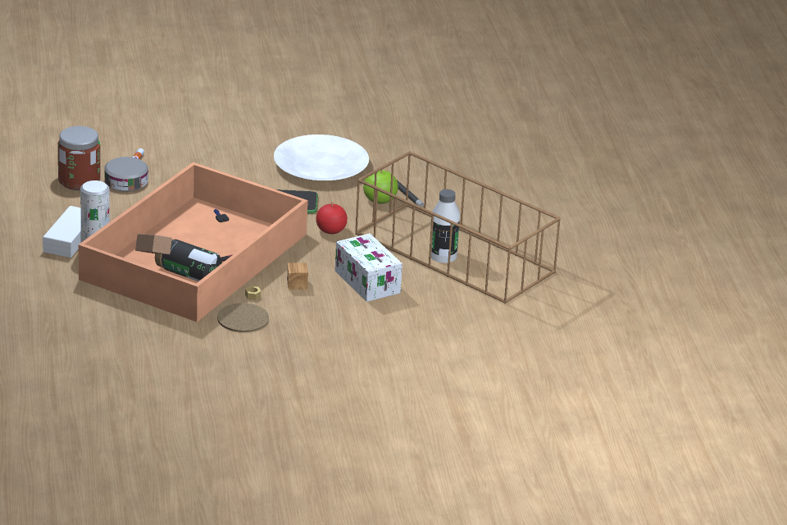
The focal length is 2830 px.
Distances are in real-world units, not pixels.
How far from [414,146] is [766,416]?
1113mm

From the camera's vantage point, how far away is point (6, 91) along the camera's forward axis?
5.844 metres

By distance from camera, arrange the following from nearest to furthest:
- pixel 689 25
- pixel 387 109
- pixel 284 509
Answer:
pixel 284 509
pixel 387 109
pixel 689 25

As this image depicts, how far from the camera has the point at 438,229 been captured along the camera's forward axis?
5304 mm

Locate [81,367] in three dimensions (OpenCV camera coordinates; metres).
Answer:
(-0.547, 0.185, 4.968)

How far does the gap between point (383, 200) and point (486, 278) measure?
35.9cm

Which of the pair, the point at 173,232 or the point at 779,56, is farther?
the point at 779,56

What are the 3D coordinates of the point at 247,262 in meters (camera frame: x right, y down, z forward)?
(-0.270, -0.001, 5.220)

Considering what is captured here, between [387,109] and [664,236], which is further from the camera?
[387,109]

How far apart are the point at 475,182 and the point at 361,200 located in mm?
270

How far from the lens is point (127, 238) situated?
5.319 metres

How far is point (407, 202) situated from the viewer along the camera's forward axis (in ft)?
17.346

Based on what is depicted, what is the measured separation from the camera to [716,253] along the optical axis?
5.415 m

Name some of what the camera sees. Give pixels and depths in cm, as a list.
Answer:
- cube [297, 276]: 521.4 cm
- nut [252, 293]: 518.4 cm

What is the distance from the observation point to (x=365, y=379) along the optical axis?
4981 millimetres

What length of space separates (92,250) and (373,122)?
0.855 meters

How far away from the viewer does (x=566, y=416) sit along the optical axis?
4912 millimetres

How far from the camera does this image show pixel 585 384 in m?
5.002
